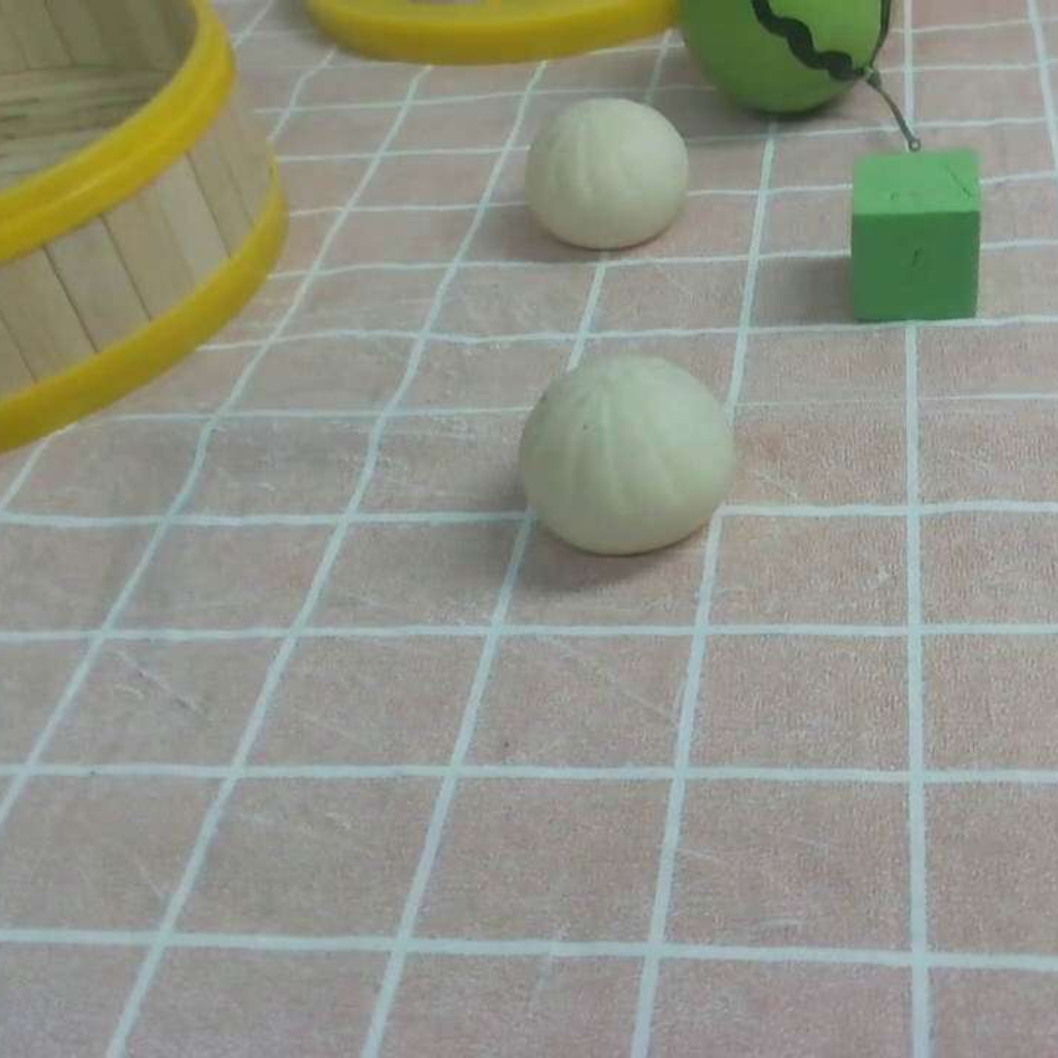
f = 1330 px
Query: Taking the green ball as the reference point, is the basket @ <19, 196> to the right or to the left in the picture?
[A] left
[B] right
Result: [A] left
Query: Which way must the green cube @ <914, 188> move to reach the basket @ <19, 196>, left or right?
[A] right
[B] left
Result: [B] left
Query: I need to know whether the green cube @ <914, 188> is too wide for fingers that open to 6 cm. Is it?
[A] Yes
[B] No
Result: [B] No
